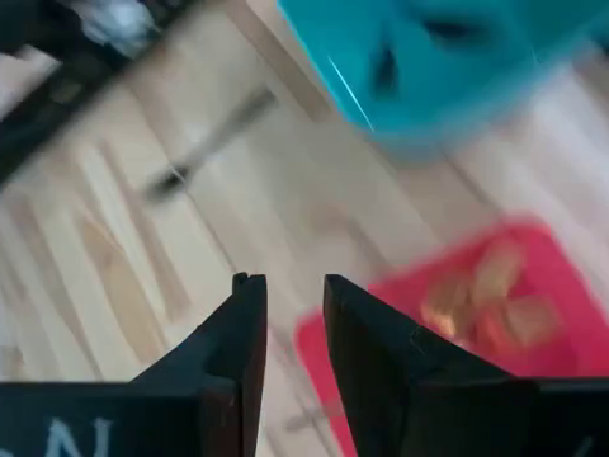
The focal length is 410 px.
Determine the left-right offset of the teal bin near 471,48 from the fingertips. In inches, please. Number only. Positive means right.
6.5
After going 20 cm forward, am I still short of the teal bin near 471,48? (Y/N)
Y
